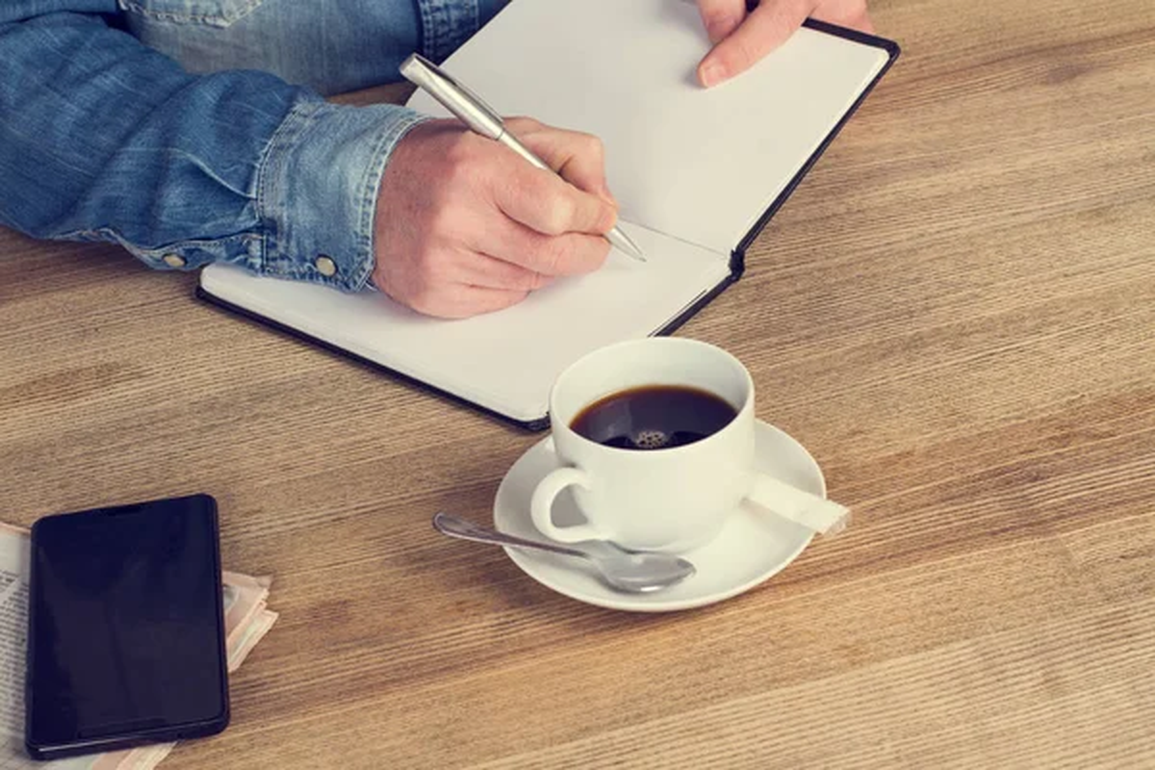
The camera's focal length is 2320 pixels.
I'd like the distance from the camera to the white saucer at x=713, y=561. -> The camera sees the white saucer at x=713, y=561 at a depth of 92.9 centimetres.
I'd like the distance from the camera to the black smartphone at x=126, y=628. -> The camera sees the black smartphone at x=126, y=628 at a depth of 92.3 centimetres.
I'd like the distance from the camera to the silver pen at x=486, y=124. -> The camera sees the silver pen at x=486, y=124 at a depth of 111.6 centimetres.
